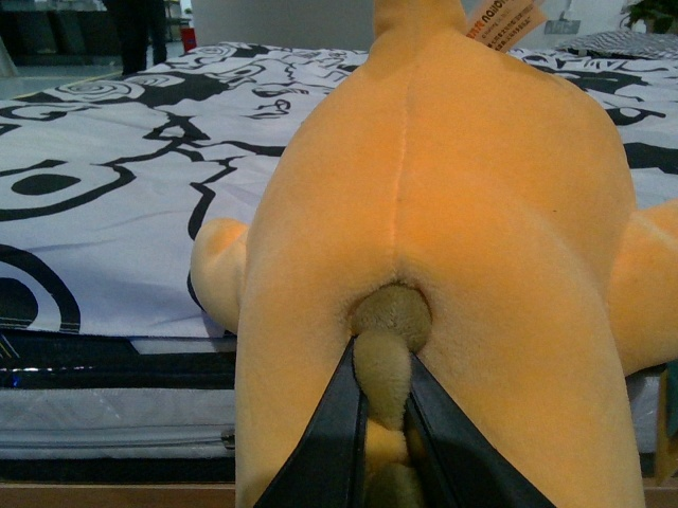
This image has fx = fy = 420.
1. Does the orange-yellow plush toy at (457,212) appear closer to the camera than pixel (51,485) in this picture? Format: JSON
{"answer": true}
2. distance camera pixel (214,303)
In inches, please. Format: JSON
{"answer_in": 6.5}
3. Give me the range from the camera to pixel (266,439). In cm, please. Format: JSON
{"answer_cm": 9.5}
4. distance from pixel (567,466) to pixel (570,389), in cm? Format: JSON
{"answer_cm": 1.5}
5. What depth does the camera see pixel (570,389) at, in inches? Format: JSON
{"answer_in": 3.5}
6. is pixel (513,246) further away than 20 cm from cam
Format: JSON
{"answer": false}
